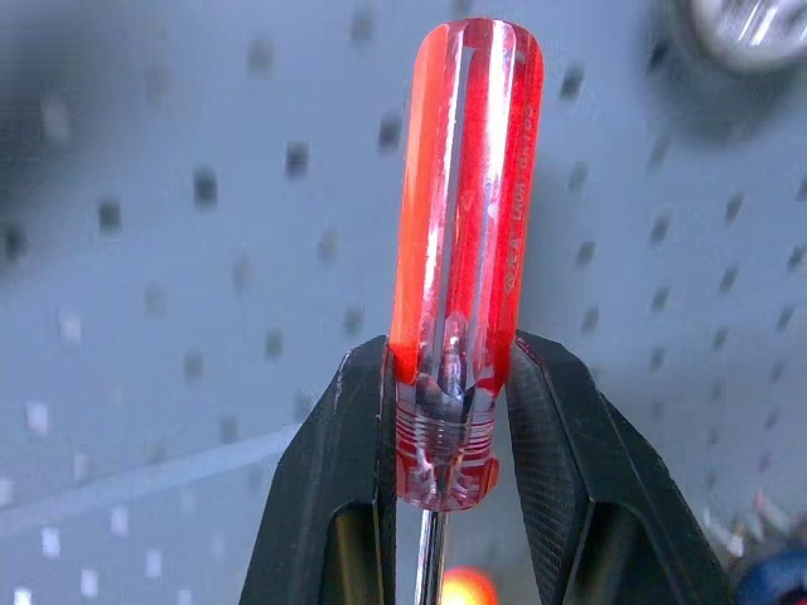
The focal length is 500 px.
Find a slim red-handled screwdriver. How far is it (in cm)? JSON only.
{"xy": [477, 81], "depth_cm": 8.1}
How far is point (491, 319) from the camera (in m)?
0.087
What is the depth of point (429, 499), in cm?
9.4
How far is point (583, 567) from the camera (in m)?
0.064
